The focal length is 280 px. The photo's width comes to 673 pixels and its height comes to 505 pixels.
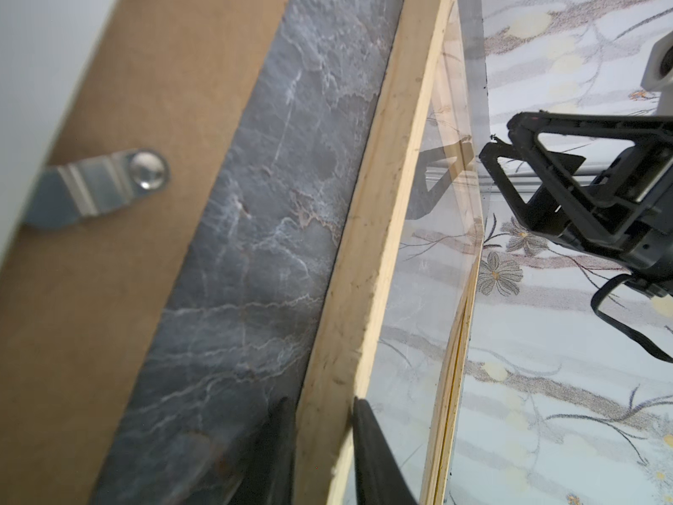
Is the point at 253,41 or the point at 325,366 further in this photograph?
the point at 325,366

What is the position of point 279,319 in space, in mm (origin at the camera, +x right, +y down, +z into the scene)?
(-18, 20, 91)

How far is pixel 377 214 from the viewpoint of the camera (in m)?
0.112

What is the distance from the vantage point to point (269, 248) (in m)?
0.083

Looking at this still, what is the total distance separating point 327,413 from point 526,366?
0.698 metres

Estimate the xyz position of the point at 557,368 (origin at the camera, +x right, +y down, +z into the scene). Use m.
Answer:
(0.455, 0.225, 0.601)

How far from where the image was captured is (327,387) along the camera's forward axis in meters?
0.096

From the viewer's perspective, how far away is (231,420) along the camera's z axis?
7.8 cm

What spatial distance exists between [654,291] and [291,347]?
250 mm

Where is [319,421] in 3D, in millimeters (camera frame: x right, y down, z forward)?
(-6, 52, 93)

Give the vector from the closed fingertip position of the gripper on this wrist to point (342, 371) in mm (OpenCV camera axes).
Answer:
(6, -12, 2)

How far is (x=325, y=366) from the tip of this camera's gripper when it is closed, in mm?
14

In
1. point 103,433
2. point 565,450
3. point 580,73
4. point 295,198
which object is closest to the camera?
point 103,433

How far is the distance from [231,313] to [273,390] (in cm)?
3.3

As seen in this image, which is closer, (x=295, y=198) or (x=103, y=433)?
(x=103, y=433)

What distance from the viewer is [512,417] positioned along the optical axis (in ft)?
2.024

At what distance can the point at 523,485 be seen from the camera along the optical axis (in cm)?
58.4

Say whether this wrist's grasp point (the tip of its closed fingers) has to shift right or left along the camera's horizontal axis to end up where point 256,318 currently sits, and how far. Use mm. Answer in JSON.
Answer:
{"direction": "left", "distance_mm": 19}

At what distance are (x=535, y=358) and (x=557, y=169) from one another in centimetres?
60.0

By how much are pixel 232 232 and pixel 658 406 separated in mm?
798

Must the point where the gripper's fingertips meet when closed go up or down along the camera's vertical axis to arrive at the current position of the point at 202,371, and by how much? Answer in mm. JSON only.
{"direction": "up", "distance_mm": 23}

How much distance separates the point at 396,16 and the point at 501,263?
678 mm

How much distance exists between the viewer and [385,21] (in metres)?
0.131

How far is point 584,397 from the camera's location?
0.572 m

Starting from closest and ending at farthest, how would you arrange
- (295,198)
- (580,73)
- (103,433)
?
(103,433), (295,198), (580,73)

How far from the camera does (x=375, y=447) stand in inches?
2.82
